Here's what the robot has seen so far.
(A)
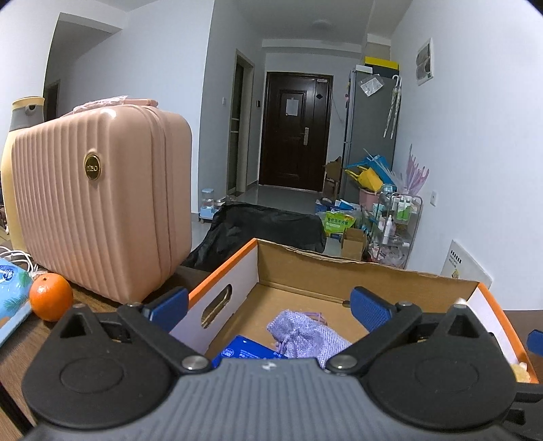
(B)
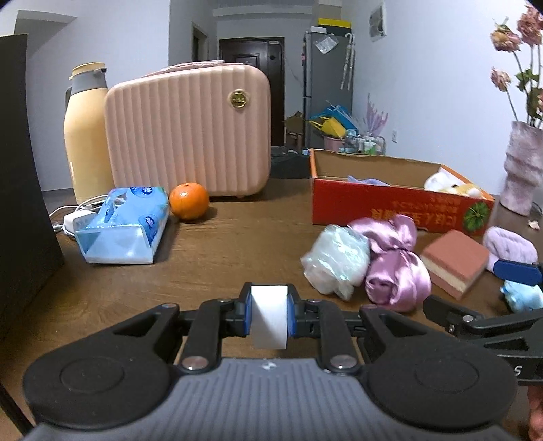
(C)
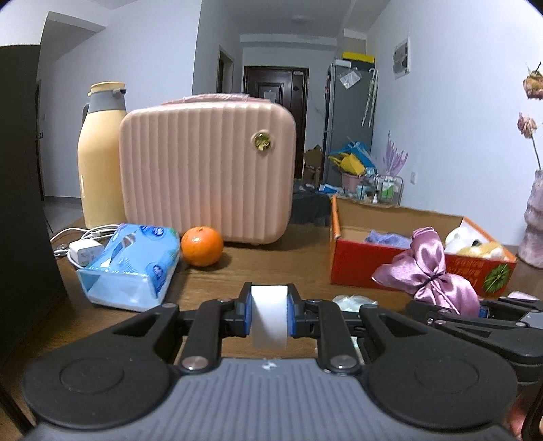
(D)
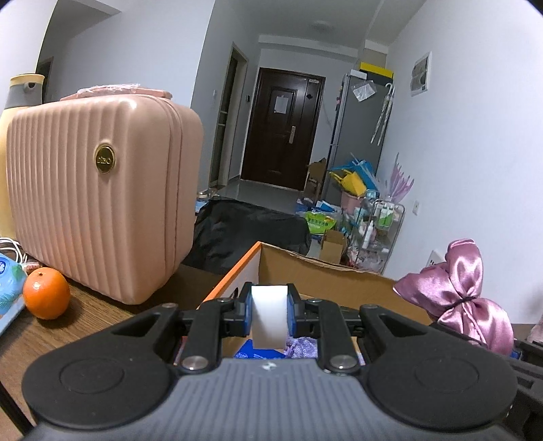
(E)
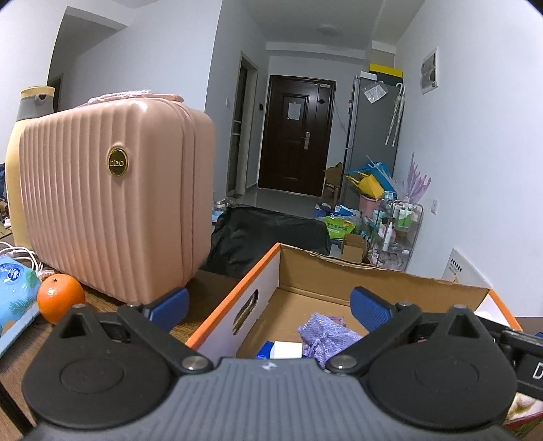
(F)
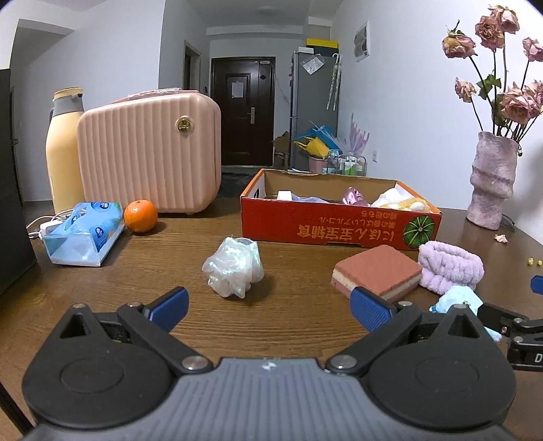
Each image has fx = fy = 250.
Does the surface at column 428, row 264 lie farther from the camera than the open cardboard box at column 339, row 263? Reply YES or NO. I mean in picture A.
YES
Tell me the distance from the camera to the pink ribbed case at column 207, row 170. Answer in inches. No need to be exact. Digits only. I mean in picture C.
15
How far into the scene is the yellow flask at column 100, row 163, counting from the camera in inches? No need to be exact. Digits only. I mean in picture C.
16
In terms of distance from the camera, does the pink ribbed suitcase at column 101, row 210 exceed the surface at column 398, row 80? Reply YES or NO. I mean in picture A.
NO
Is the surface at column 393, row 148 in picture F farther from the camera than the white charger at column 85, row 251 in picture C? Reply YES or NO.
YES
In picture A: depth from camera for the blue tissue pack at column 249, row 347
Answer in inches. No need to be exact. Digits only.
8
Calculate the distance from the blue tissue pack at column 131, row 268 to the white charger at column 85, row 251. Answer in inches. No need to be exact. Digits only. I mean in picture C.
6
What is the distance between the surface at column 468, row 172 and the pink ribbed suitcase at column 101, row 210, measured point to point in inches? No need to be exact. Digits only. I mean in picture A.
56
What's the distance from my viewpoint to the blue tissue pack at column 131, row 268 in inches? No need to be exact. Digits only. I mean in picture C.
10
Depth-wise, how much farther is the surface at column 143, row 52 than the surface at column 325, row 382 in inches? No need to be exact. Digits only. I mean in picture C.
81
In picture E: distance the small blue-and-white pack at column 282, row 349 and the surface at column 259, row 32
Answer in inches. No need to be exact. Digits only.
168
